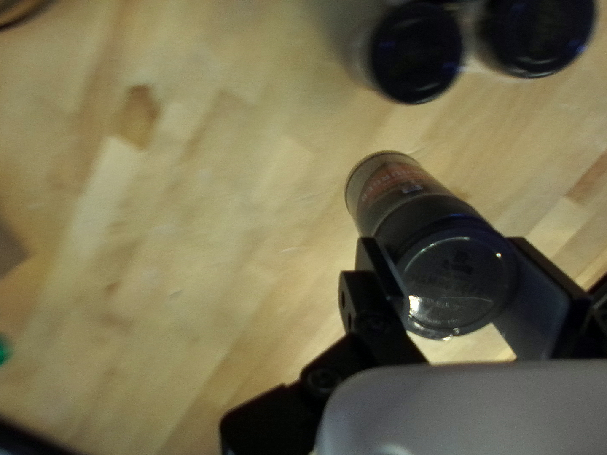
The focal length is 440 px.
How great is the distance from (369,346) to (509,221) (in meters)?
0.28

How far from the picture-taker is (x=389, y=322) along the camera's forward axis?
11.6 centimetres

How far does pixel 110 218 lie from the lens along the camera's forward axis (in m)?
0.35

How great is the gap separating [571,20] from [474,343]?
0.27m

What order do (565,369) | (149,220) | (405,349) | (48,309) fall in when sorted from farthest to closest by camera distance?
(48,309)
(149,220)
(405,349)
(565,369)

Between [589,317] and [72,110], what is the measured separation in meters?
0.33

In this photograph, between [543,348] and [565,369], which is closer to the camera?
[565,369]

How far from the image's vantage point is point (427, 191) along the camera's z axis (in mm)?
171

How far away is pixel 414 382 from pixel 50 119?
0.34 meters

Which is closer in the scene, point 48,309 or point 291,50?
point 291,50

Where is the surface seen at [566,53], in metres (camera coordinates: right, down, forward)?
(0.115, -0.077, 0.208)

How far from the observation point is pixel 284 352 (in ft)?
1.31

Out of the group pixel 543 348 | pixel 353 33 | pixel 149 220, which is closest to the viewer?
pixel 543 348

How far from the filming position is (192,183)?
1.110 feet

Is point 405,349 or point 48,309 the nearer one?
point 405,349

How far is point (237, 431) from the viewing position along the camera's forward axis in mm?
93

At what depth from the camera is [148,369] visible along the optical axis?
40.4 cm

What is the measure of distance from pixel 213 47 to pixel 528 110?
0.726 feet

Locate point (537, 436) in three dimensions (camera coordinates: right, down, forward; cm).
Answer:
(3.6, 3.2, 7.1)

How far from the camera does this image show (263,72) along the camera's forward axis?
30.9 cm

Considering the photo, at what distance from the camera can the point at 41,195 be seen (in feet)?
1.12

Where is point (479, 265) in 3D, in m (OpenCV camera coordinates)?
(0.055, 0.012, 0.145)

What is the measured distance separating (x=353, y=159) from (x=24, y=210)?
26.9 centimetres
